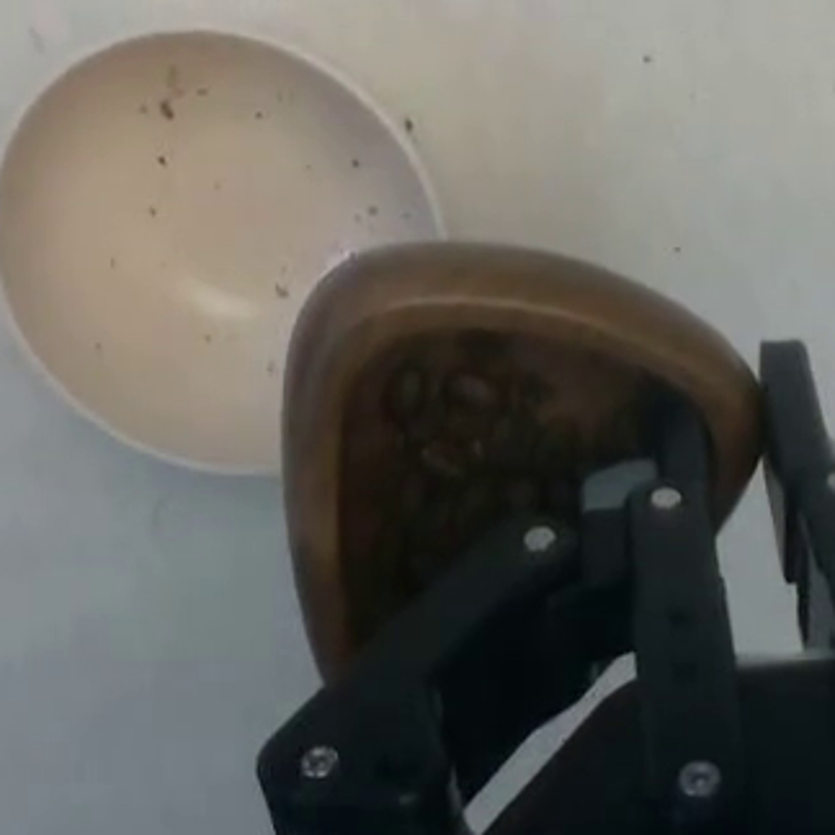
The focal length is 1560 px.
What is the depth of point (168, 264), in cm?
45.6
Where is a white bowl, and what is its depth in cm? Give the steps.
Position in the image: (194, 173)
Edge pixels: (72, 403), (310, 63)
Size in the image = sqrt((310 - 72)^2 + (403 - 63)^2) = 415 px
True size: about 11.1 cm
Distance from the camera = focal length * true size / size in the image = 1560 * 11.1 / 415 = 41.7 cm
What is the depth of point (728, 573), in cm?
51.5
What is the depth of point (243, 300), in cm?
46.3
